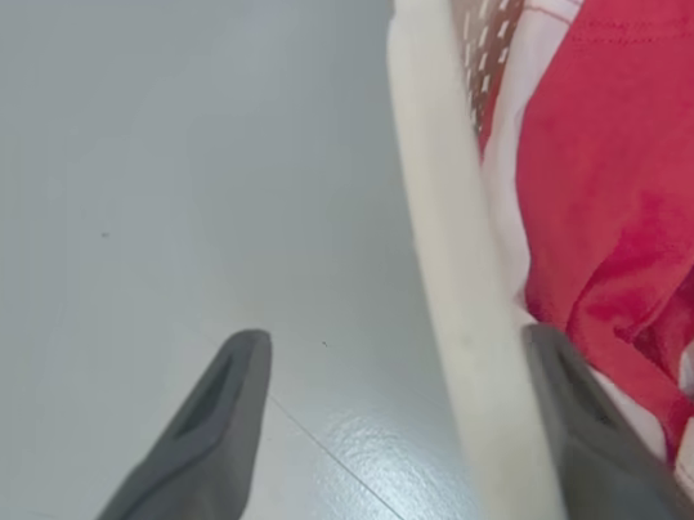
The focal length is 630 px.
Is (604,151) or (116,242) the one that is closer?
(604,151)

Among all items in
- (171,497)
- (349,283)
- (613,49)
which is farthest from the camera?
(349,283)

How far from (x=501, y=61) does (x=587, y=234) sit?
0.151 feet

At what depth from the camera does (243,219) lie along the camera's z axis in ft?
0.672

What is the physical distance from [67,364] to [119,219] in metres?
0.049

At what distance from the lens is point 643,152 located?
0.146 meters

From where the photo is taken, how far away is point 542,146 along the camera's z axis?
5.84 inches

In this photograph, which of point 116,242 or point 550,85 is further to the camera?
point 116,242

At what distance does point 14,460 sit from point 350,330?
114 millimetres

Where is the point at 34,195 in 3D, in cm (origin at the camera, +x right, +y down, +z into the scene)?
(-9.8, -2.0, 20.9)

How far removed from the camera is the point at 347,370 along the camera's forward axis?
0.199m

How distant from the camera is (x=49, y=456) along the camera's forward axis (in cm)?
20.5

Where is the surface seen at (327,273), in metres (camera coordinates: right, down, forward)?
(-0.006, 0.004, 0.201)

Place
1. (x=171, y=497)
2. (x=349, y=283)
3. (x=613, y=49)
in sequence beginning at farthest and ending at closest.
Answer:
(x=349, y=283)
(x=613, y=49)
(x=171, y=497)

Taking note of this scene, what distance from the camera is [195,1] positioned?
209 mm

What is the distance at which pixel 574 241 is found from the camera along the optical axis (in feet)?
0.496

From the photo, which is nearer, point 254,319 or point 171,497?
point 171,497

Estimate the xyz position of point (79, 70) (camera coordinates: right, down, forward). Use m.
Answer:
(-0.084, -0.060, 0.211)

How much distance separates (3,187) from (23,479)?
0.093 metres

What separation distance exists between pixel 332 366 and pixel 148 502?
127 millimetres

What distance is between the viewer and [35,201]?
0.686ft

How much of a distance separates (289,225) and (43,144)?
8.2cm

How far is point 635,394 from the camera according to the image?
0.515 feet
